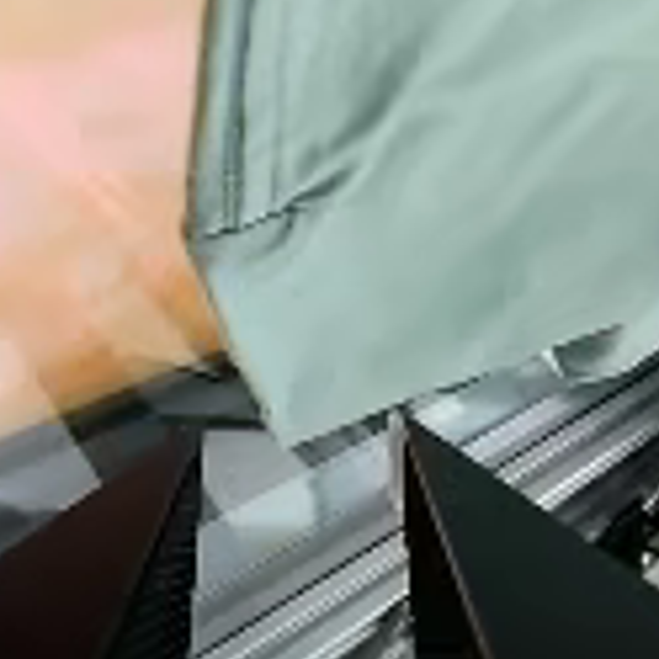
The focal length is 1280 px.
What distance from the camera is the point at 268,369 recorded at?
1.073 feet

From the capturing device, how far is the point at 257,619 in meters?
0.42

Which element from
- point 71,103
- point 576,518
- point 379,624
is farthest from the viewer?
point 576,518

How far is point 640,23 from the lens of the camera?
335 mm

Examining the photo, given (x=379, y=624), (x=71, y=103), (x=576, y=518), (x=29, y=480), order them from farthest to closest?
(x=576, y=518) → (x=379, y=624) → (x=29, y=480) → (x=71, y=103)

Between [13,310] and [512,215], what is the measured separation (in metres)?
0.18

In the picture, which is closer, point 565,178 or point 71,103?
point 71,103

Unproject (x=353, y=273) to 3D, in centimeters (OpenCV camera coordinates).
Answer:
(0.6, -1.4, 32.5)

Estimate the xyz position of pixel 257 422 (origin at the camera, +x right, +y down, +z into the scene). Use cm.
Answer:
(-2.0, 2.6, 35.5)

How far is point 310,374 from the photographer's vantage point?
34.5 cm

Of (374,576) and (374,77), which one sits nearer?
(374,77)

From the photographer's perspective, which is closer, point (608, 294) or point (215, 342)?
point (215, 342)

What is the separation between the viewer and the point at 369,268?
0.33 m

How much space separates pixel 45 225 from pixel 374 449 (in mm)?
220

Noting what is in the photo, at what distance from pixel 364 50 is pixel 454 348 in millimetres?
164

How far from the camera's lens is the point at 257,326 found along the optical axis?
12.12 inches

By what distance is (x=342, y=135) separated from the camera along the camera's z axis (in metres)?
0.27

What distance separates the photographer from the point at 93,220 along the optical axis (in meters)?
0.23

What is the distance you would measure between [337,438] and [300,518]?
0.163 feet

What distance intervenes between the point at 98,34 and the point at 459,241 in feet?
0.58

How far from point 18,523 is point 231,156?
4.24 inches

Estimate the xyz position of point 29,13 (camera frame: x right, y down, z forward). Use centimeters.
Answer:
(-4.4, -4.6, 18.4)

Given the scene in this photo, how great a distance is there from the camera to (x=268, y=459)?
379mm
